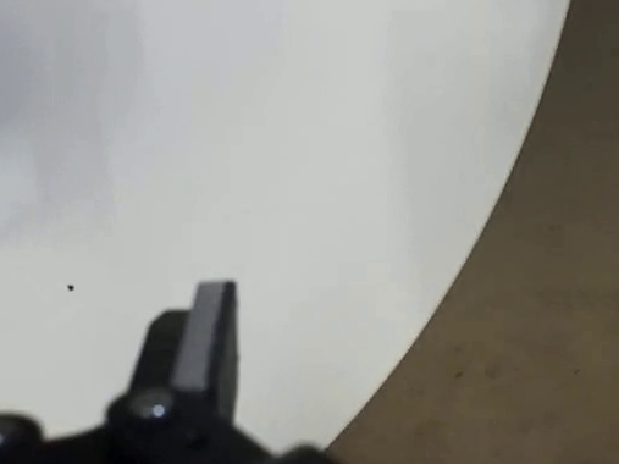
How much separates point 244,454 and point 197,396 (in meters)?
0.016

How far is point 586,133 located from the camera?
1396 mm

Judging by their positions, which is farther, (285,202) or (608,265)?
(608,265)

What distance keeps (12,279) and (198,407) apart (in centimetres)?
33.0

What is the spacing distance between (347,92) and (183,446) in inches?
13.04

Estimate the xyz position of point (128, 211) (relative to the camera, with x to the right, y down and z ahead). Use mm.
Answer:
(-85, -10, 422)

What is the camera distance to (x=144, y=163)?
41.6cm

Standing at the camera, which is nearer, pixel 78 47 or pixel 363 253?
pixel 78 47

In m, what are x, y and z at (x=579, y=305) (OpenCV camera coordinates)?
(0.449, 0.123, 1.492)

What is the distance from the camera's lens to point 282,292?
45.4 cm

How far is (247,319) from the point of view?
1.494 feet

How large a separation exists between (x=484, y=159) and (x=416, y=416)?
110.6 centimetres

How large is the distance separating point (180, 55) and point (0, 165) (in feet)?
0.311

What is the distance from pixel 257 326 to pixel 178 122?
11.4 centimetres

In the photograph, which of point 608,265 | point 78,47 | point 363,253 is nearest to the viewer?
point 78,47

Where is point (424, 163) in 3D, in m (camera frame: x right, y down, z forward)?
(0.057, -0.035, 0.445)

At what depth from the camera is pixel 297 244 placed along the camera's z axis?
446 mm

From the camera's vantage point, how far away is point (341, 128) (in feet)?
1.411

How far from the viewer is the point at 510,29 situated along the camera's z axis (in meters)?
0.431

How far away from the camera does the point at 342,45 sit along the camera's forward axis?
0.416 meters

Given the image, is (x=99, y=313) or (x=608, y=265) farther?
(x=608, y=265)

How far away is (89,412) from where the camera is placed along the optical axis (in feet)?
1.491

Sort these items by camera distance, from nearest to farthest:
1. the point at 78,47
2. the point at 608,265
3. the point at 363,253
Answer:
the point at 78,47, the point at 363,253, the point at 608,265
